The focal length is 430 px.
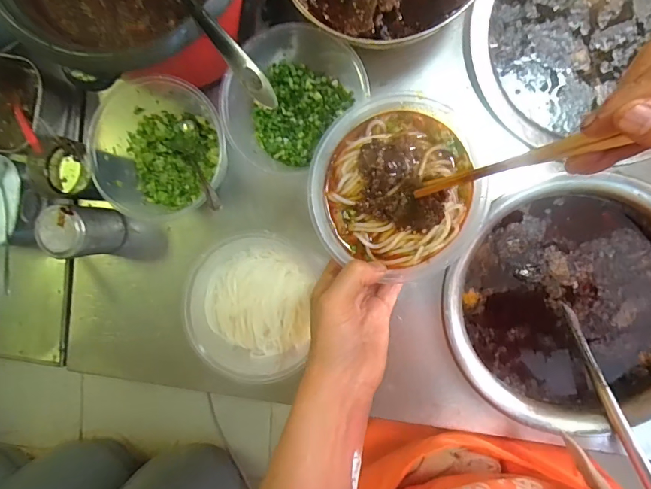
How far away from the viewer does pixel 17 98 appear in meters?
0.493

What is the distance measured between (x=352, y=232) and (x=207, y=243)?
0.215 metres

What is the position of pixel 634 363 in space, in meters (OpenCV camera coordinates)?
(0.335, 0.129, 0.466)

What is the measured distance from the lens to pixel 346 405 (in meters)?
0.311

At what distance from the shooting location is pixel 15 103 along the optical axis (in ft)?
1.615

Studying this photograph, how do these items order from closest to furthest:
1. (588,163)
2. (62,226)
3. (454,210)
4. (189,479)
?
1. (588,163)
2. (454,210)
3. (62,226)
4. (189,479)

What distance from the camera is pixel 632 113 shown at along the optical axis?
0.189 meters

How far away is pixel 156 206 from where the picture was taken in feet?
1.490

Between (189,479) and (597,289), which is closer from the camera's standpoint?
(597,289)

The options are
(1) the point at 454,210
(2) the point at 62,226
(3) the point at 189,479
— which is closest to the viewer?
(1) the point at 454,210

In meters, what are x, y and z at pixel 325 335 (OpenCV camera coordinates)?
(0.000, 0.067, 0.316)

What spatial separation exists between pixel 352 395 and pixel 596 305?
32.1 cm

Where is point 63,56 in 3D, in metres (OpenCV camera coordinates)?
(-0.233, -0.167, 0.381)

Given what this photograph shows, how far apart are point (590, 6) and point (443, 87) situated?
0.166 metres

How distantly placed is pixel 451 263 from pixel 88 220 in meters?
0.384

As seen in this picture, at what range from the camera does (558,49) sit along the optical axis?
446 mm

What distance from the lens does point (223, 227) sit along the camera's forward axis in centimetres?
49.5

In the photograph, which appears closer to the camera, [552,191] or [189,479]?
[552,191]

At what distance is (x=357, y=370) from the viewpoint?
0.317 metres

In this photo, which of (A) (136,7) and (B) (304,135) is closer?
(A) (136,7)

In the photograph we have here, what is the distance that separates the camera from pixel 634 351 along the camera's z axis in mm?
467

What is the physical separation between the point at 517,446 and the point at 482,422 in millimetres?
40

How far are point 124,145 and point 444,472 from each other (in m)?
0.477
